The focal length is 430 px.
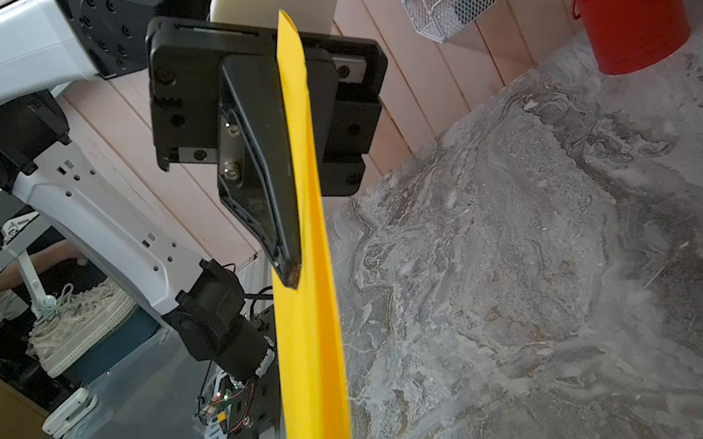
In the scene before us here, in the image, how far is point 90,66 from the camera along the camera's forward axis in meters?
0.30

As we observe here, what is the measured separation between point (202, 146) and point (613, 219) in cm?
36.4

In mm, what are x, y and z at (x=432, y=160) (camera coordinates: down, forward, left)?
(-84, 677, -122)

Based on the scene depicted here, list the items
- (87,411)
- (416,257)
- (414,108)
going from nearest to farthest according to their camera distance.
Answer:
1. (416,257)
2. (414,108)
3. (87,411)

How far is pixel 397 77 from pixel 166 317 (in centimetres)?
48.7

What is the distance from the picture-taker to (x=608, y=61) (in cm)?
54.5

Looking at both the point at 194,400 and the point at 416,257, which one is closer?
the point at 416,257

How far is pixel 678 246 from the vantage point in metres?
0.34

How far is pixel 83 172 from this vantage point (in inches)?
16.65

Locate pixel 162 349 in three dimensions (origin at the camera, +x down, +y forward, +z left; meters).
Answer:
(0.236, 0.791, 0.369)

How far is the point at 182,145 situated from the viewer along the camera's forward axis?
0.598ft

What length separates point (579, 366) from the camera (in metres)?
0.32

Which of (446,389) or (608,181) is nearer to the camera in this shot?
(446,389)

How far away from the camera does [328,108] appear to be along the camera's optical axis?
161 millimetres

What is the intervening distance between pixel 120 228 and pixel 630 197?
1.633 feet

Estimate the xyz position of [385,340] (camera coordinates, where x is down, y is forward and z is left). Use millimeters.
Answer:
(121, 456, -34)

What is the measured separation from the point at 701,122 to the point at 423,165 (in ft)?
1.11

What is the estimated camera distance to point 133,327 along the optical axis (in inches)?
33.23

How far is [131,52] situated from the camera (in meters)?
0.27

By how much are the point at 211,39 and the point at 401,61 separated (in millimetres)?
580

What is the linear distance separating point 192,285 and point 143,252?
0.06 m

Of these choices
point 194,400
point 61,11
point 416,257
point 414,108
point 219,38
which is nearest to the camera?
point 219,38

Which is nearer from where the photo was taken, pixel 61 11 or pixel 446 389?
pixel 61 11
